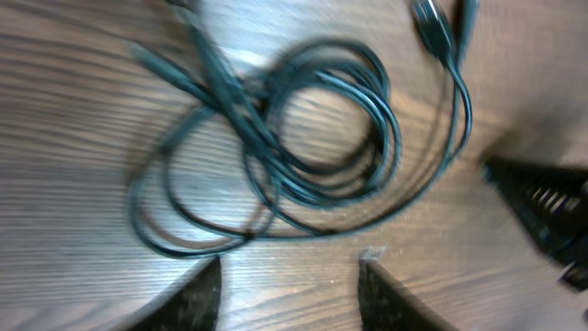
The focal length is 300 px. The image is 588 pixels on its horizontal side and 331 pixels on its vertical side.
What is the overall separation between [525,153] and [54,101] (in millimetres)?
354

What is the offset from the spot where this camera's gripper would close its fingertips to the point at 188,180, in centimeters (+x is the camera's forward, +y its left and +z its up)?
(8.2, 6.2, 2.5)

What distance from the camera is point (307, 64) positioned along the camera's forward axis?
0.17 metres

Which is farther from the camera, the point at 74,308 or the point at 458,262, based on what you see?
the point at 458,262

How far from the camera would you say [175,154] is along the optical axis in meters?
0.17

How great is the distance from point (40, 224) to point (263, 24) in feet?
0.53

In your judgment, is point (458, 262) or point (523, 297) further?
point (523, 297)

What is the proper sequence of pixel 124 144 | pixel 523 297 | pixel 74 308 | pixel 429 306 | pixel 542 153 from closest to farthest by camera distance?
pixel 124 144 → pixel 74 308 → pixel 542 153 → pixel 429 306 → pixel 523 297

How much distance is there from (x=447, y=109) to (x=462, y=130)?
0.03 m

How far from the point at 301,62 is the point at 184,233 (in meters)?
0.13

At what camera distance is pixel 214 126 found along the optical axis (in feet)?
0.56

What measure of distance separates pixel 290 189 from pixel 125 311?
0.14 meters

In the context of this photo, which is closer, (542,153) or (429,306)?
(542,153)

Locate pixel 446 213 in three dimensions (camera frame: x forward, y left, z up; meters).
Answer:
(0.268, -0.136, -0.043)

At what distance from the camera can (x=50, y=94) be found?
0.14 meters

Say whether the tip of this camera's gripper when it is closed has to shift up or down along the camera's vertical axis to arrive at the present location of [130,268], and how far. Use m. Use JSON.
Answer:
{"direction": "down", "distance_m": 0.030}

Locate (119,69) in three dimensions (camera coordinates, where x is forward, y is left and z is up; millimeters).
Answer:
(145, 85, 47)

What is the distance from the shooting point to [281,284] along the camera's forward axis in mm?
233

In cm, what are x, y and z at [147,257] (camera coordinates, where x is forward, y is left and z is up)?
(18.7, 9.3, -5.8)

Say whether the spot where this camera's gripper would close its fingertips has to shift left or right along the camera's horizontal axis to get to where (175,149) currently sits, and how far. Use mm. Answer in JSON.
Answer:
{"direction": "left", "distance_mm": 66}

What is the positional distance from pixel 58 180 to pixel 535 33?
1.085 ft

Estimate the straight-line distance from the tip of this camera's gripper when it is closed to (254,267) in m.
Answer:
0.13

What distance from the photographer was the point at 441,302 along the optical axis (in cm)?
32.2

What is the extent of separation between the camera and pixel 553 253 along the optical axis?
0.21 m

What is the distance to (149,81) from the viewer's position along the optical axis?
0.15 metres

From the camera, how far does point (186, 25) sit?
0.15 meters

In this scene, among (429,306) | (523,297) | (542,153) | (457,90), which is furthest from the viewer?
(523,297)
